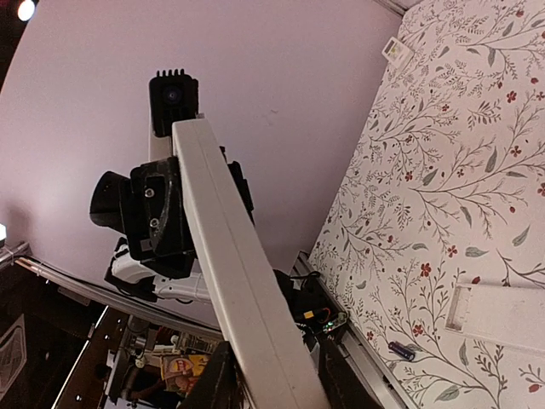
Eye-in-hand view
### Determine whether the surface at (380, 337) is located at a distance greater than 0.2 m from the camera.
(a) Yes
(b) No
a

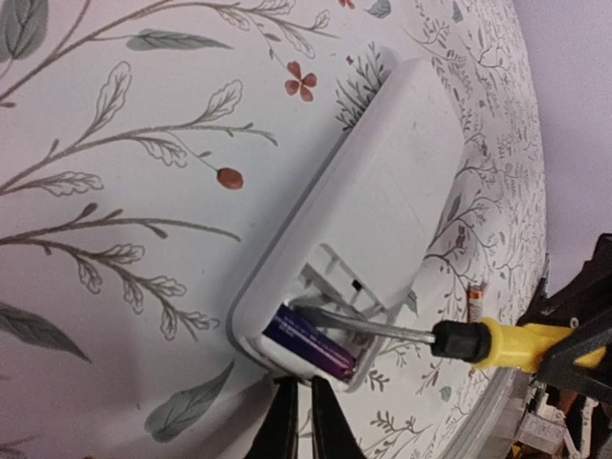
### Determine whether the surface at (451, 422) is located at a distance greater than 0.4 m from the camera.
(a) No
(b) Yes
a

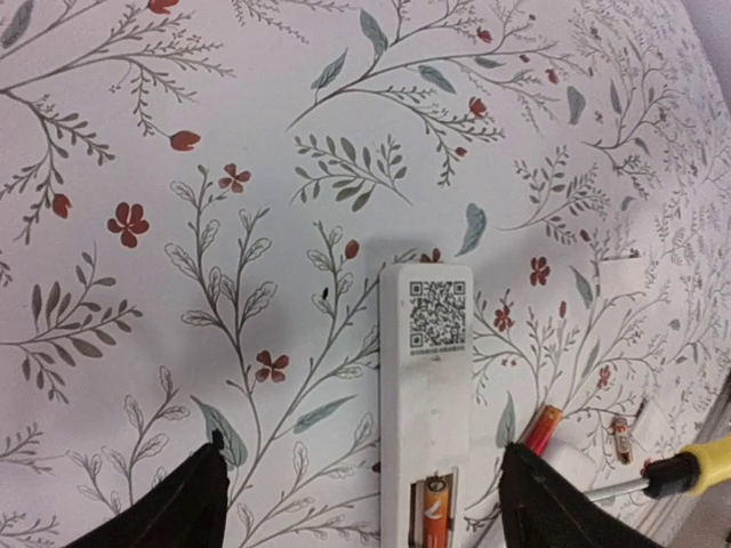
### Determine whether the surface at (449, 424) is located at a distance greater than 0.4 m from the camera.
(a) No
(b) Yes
a

